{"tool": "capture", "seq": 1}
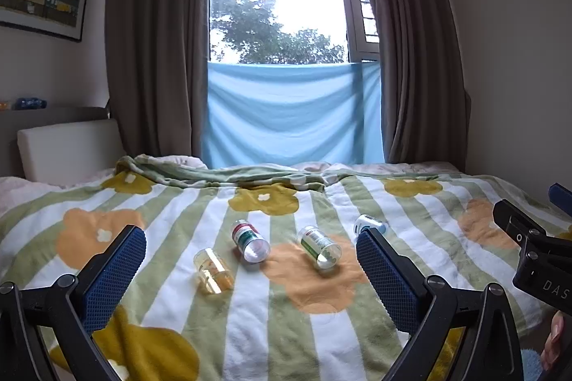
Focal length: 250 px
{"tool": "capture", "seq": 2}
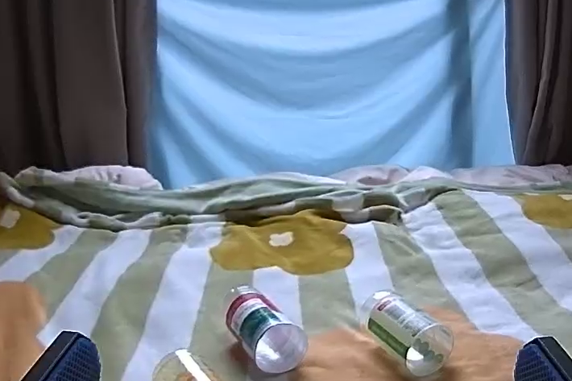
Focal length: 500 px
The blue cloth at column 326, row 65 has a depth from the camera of one hundred thirty-five centimetres.
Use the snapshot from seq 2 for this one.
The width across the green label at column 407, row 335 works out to six centimetres.
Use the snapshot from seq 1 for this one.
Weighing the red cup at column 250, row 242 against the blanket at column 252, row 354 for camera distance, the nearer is the blanket.
